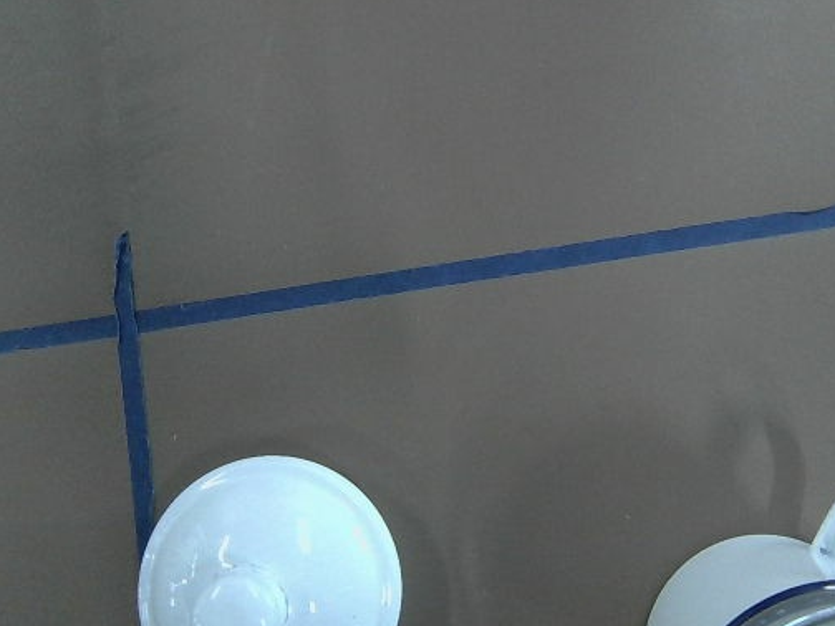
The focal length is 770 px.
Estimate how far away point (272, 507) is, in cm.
30.4
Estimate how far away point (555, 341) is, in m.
0.331
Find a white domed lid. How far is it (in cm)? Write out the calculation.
Position in the image: (269, 577)
Endpoints: (139, 574), (400, 574)
Size in pixels = 400 − 139 = 261 px
Actual size ≈ 10.4 cm
Depth = focal length × actual size / size in pixels = 770 × 10.4 / 261 = 30.7 cm
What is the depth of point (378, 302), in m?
0.335
